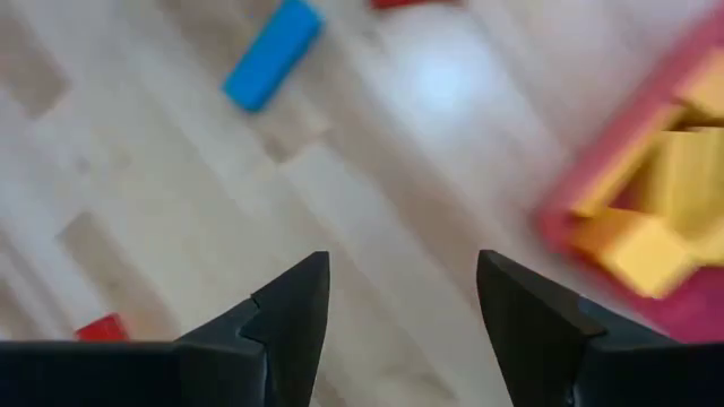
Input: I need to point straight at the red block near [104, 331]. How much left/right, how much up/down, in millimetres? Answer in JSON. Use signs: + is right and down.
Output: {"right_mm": -205, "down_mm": 127}
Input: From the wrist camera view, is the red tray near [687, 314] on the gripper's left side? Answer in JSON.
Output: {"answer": false}
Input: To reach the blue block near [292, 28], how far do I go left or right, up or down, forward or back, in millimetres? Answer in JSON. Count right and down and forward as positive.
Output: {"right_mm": -58, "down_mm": -79, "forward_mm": 158}
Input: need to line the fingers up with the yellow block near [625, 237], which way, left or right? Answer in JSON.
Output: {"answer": "right"}
